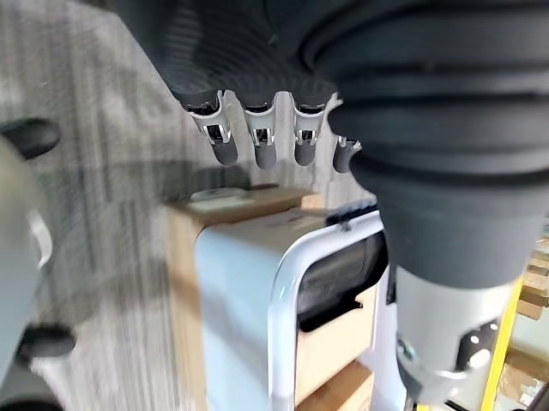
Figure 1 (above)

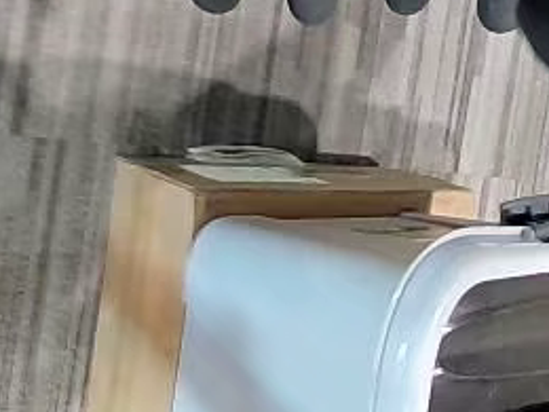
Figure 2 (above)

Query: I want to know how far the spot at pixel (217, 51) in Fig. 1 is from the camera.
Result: 2.7 in.
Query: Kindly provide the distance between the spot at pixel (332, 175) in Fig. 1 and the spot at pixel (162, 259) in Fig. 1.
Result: 28.7 in.
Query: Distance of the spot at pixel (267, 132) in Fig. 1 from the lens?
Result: 6.3 in.
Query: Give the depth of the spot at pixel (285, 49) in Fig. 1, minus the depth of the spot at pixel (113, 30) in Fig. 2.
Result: -23.8 in.
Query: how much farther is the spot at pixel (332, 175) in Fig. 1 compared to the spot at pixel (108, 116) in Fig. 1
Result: 22.2 in.
